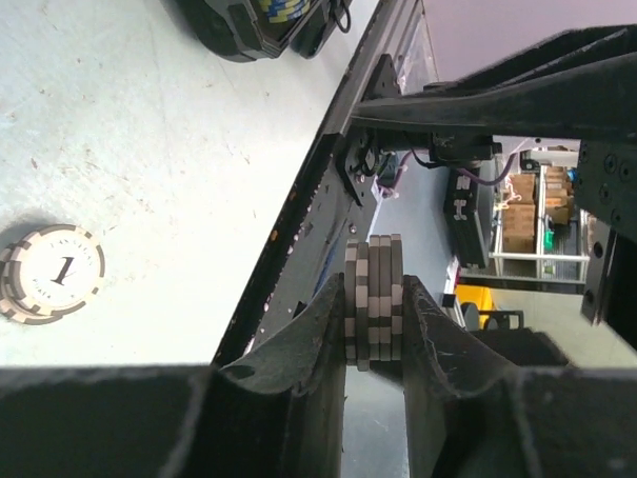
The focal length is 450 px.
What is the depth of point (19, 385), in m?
0.034
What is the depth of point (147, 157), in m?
0.248
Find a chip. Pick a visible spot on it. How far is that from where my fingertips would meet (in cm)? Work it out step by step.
Where the fingertips would meet: pixel (374, 281), depth: about 14.9 cm
Chip: pixel (56, 264), depth: about 19.3 cm
Forward = object depth - fingertip depth = 19.3 - 14.9 = 4.4 cm
Right of the fingertips: about -13.8 cm
Down from the fingertips: about -0.1 cm
Straight-line distance = sqrt(forward^2 + right^2 + down^2) = sqrt(4.4^2 + (-13.8)^2 + (-0.1)^2) = 14.5 cm
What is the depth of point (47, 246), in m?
0.190
